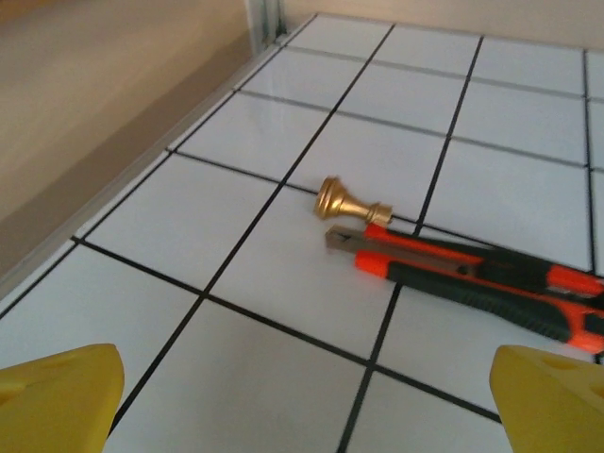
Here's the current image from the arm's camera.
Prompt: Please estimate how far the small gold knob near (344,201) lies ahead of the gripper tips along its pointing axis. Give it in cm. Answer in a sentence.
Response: For the fingertips to be even with the small gold knob near (344,201), the arm must advance 14.9 cm.

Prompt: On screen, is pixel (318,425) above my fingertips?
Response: No.

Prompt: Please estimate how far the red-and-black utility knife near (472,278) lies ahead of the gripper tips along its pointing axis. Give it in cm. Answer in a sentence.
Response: For the fingertips to be even with the red-and-black utility knife near (472,278), the arm must advance 9.6 cm.

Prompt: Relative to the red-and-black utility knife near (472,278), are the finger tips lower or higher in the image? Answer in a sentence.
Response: The finger tips are lower in the image.

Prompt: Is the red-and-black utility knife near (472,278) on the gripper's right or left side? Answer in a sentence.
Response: With respect to the fingers, the red-and-black utility knife near (472,278) is located on the right.

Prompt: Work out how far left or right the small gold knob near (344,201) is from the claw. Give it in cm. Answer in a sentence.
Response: For the fingers to line up with the small gold knob near (344,201), the hand should shift 2.6 cm to the right.

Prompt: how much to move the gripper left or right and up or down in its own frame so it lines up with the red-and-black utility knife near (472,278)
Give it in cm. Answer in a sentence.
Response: The sideways and vertical offset from the gripper's axis to the red-and-black utility knife near (472,278) is 8.9 cm to the right and 3.9 cm down.

